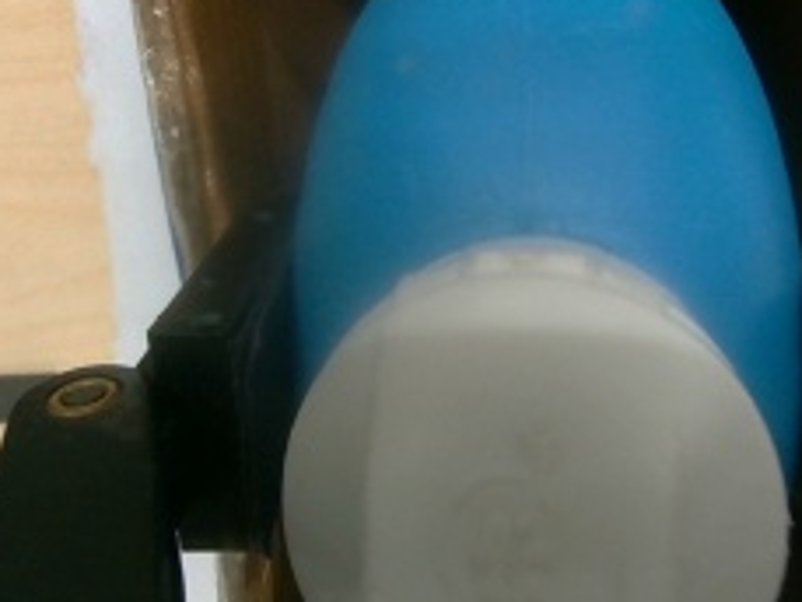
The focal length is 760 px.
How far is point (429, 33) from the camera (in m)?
0.079
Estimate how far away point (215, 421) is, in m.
0.070
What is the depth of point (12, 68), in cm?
30.8
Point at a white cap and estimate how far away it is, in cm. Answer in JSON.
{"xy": [534, 463], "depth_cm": 5.6}
